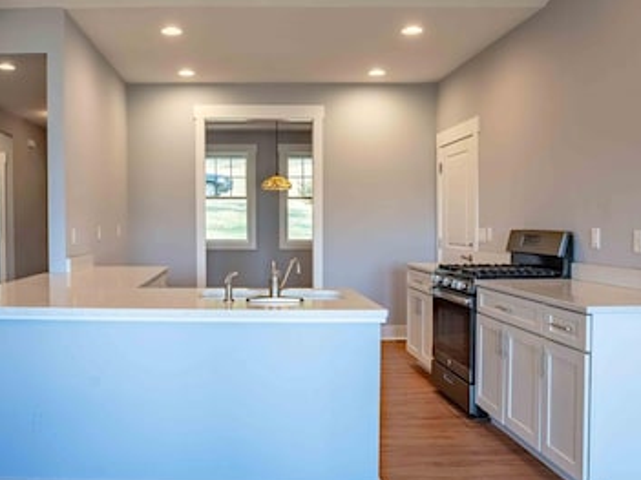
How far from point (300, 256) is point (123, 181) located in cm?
333

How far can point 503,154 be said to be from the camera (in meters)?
4.53

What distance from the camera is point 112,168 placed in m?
5.13

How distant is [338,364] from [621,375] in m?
1.21

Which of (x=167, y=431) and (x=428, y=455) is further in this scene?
(x=428, y=455)

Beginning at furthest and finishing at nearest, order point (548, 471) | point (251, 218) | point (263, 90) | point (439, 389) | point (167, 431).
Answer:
point (251, 218), point (263, 90), point (439, 389), point (548, 471), point (167, 431)

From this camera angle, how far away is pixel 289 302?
108 inches

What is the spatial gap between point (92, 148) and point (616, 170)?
3.60 meters

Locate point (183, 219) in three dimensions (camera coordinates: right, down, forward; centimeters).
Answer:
(-138, -22, 589)

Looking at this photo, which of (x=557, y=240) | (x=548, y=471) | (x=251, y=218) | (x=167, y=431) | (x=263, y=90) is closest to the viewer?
(x=167, y=431)

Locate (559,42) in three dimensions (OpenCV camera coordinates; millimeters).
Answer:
(1532, -1266, 3642)

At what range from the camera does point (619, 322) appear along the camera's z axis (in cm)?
256

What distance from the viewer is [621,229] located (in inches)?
123

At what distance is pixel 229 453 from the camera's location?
259cm

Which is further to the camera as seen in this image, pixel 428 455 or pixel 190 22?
pixel 190 22

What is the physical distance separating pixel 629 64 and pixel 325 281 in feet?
12.0

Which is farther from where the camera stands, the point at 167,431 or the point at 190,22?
the point at 190,22

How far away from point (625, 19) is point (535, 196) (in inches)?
53.5

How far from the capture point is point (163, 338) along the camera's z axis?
2570 millimetres

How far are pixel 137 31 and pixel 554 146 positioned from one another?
9.87 feet

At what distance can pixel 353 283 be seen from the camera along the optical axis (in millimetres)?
6059

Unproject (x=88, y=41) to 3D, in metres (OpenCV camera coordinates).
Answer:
(-1.74, -1.50, 4.27)

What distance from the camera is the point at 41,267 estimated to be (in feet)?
28.7
